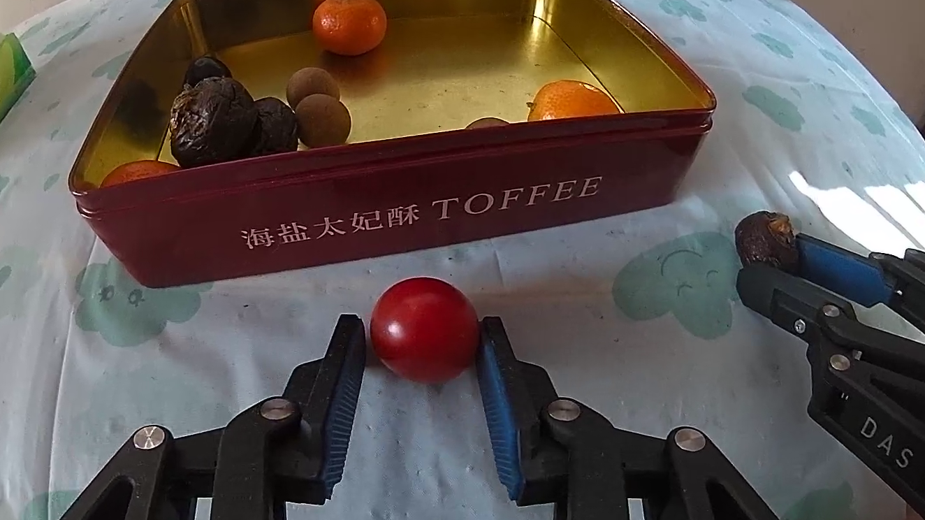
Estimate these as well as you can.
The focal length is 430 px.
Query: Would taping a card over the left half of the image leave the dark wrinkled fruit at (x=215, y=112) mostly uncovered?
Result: No
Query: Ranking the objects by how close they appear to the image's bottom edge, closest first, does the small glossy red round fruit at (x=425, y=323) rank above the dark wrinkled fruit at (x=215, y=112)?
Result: Yes
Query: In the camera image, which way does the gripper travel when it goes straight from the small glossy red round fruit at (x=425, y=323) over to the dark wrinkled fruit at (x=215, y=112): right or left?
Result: Left
